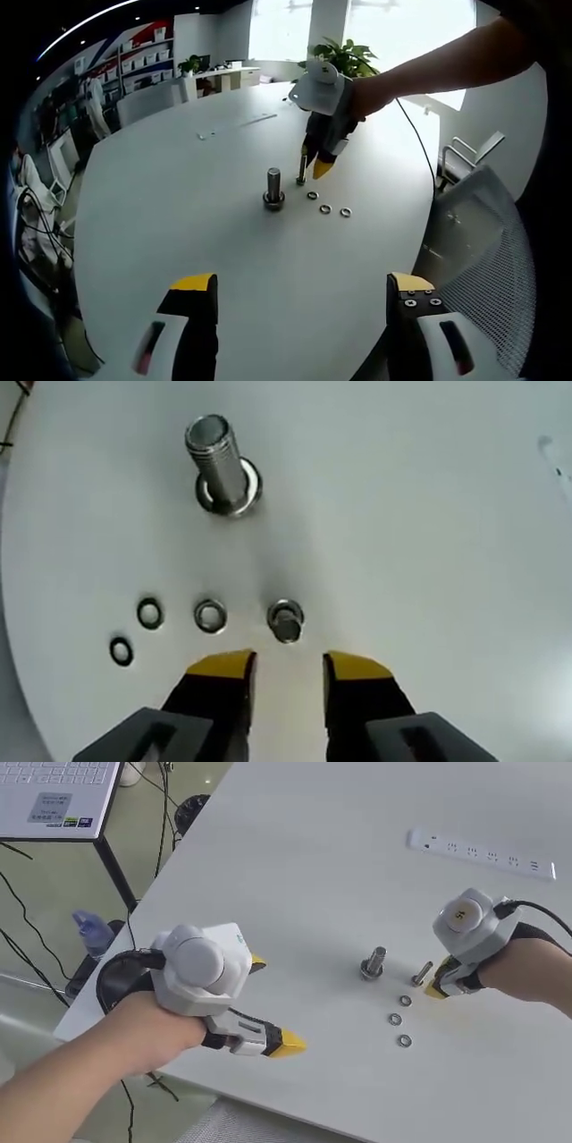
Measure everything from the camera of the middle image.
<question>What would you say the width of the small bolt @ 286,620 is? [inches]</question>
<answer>The small bolt @ 286,620: about 0.8 inches.</answer>
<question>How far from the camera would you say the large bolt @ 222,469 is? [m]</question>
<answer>Its depth is about 0.104 metres.</answer>
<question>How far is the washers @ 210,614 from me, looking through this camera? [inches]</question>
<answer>I'd estimate 5.5 inches.</answer>
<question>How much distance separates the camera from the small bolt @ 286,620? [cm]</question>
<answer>I'd estimate 13.7 centimetres.</answer>
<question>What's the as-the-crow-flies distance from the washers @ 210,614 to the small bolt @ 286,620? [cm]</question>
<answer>Around 4.1 centimetres, point to point.</answer>
